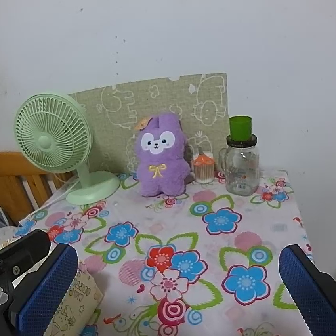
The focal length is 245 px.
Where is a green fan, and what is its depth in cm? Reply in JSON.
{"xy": [57, 147], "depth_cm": 53.1}
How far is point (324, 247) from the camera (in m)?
0.796
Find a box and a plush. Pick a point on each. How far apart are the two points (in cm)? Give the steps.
Box: at (69, 317), depth ≈ 27.9 cm
Plush: at (162, 155), depth ≈ 61.6 cm
Gap in the image plane ≈ 27.8 cm
Depth gap = 61.6 − 27.9 = 33.7 cm
Total distance = √(gap in the image plane² + depth gap²) = √(27.8² + 33.7²) = 43.7 cm
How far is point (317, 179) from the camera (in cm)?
68.0
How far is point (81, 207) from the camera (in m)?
0.645
